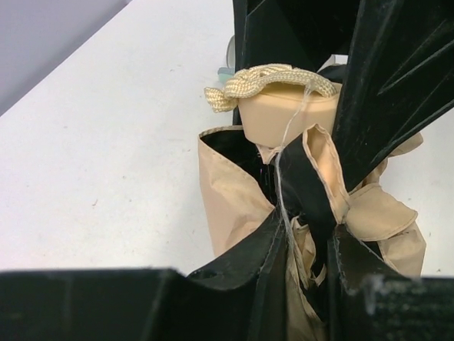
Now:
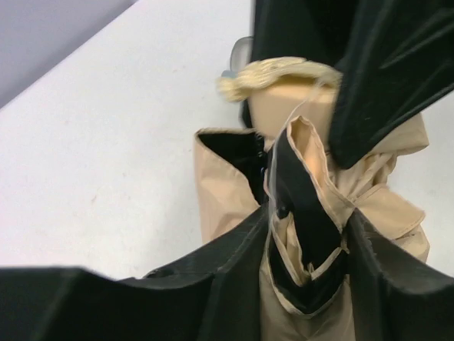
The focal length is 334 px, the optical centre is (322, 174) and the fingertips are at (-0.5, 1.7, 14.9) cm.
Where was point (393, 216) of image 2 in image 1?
[382, 217]
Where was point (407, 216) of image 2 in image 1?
[397, 217]
